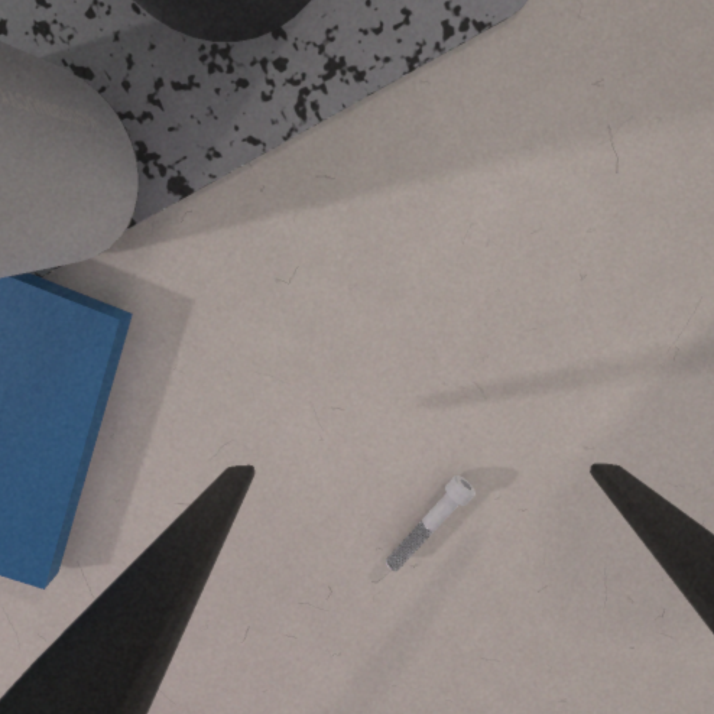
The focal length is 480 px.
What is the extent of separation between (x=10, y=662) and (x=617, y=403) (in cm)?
25.7

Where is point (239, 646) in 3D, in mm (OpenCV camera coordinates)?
(-47, 117, 196)

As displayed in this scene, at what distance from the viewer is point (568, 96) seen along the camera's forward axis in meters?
0.132

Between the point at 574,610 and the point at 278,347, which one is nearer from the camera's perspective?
the point at 278,347

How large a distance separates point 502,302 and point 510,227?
0.023 metres

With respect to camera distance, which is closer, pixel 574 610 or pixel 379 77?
pixel 379 77

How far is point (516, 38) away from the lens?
0.419 ft

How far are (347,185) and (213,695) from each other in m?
0.211

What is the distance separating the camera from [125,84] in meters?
0.133

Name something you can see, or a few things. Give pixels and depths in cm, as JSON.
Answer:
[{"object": "bolt", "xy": [431, 521], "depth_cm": 16.7}]

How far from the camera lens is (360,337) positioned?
155 millimetres

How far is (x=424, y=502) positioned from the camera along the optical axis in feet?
0.569

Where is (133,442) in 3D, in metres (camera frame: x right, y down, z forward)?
(-0.077, 0.030, 0.169)

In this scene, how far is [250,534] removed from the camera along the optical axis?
18.0 centimetres

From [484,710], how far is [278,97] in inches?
9.68

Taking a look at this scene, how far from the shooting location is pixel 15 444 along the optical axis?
0.522 feet

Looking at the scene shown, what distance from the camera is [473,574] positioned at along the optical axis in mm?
183
